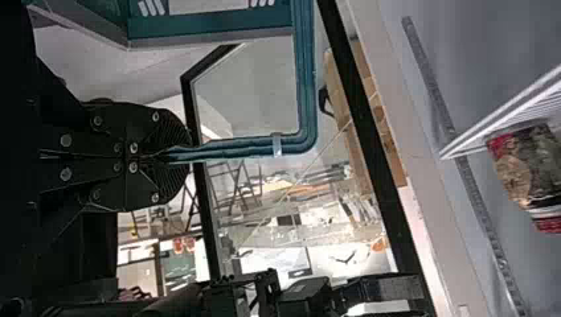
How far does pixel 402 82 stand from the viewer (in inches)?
22.19

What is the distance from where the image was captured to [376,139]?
0.557 meters

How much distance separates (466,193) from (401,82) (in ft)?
0.779

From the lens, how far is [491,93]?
50.7 cm

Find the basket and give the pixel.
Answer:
(212,25)

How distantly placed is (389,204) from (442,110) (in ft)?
0.648

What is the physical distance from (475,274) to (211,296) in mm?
408

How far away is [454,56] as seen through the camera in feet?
1.769

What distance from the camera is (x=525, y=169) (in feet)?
1.095

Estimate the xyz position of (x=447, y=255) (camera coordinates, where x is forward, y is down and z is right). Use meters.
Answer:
(0.467, 0.162, 0.275)

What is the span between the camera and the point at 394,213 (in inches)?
20.15

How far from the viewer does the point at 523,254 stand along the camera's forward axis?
44.1 centimetres

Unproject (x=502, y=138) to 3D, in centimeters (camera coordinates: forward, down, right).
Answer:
(35.6, -2.4, 27.7)

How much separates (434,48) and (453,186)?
272 millimetres

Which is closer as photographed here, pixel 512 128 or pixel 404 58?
pixel 512 128

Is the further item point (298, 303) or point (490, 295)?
point (490, 295)

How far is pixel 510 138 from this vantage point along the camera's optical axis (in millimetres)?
349
